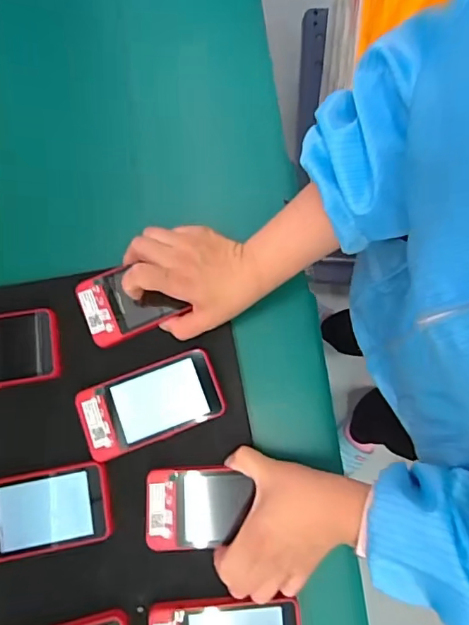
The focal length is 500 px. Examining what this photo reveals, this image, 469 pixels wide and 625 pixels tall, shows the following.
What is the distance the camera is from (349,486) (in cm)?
38.0

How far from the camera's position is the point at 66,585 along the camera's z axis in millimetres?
412

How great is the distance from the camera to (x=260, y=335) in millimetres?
480

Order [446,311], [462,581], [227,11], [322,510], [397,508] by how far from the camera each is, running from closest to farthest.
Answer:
[446,311] < [462,581] < [397,508] < [322,510] < [227,11]

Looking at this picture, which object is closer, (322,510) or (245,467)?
(322,510)

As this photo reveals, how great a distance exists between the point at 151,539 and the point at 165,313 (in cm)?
18.8

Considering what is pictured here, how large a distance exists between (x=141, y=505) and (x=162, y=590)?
70mm

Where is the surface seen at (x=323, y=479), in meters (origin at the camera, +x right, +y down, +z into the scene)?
(0.068, 0.128, 0.390)

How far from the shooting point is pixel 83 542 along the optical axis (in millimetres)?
417

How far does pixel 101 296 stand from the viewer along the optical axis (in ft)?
1.461

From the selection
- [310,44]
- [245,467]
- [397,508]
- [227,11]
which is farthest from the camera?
[310,44]

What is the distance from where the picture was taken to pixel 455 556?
29.5 centimetres

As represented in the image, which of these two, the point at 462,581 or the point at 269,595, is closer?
the point at 462,581

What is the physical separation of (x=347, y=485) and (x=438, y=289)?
20.7cm

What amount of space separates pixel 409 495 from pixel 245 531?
13.4cm

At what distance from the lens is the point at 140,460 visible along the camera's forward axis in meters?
0.438

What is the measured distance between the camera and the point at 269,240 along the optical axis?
0.408 meters

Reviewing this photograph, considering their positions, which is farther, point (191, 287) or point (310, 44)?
point (310, 44)

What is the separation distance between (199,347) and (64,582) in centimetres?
21.7

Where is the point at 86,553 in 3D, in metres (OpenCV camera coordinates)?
(-0.121, 0.196, 0.417)

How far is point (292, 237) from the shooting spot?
0.400 meters

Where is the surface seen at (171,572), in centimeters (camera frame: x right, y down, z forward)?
(-5.2, 21.4, 42.4)

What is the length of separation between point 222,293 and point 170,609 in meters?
0.256
